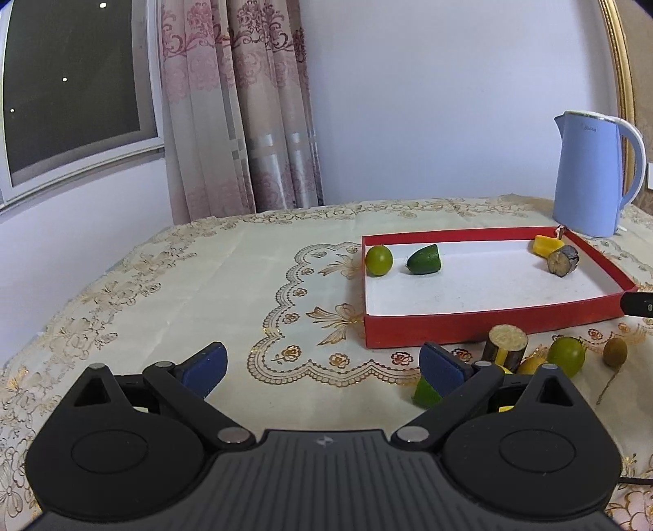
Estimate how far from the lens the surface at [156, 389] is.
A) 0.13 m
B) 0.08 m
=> B
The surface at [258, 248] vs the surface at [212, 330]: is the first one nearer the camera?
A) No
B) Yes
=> A
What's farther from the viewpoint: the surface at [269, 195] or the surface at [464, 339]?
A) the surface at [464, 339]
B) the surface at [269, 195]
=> B
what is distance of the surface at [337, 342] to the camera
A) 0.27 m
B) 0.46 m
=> A
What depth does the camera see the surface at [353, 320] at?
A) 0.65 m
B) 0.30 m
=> B
